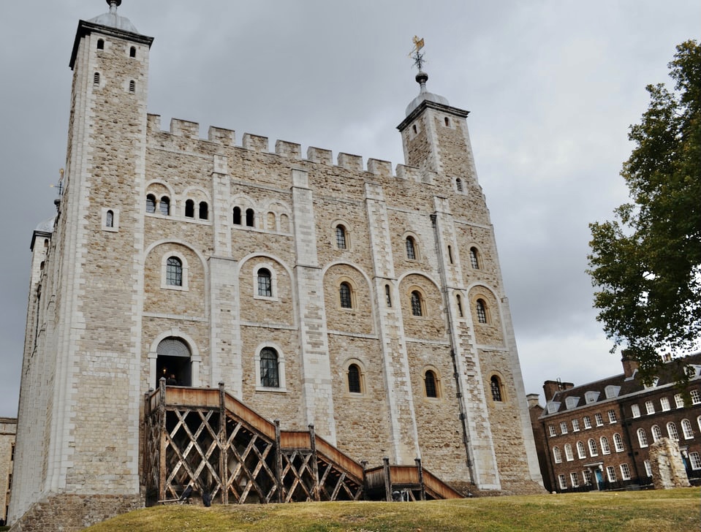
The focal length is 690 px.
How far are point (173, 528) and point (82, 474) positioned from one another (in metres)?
7.54

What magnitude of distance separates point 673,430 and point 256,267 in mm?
33317

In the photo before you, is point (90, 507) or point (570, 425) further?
point (570, 425)

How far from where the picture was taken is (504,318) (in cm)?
3531

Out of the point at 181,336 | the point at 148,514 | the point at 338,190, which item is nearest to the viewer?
the point at 148,514

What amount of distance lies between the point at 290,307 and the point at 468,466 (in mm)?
10729

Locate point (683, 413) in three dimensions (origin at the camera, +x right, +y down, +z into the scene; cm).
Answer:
(2241, 993, 4659)

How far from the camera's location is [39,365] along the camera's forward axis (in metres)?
30.3

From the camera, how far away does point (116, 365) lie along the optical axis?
24328 millimetres

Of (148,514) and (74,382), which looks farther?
(74,382)

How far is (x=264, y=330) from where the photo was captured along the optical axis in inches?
1110

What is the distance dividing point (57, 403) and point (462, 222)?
21.7 meters

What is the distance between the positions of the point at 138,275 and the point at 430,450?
14372mm

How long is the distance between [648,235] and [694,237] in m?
2.09

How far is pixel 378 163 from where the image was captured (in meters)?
35.1

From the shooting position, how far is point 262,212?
30.4 m

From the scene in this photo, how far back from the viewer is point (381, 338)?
30.9 metres

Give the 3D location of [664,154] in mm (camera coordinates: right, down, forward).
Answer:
(10128, -3600, 22328)

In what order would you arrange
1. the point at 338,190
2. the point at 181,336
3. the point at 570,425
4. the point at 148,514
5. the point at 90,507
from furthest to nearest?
the point at 570,425
the point at 338,190
the point at 181,336
the point at 90,507
the point at 148,514

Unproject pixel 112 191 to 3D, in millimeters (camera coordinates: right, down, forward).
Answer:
(-9262, -2893, 26953)

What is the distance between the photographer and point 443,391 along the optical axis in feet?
104

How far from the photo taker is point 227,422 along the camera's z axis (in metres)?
23.4
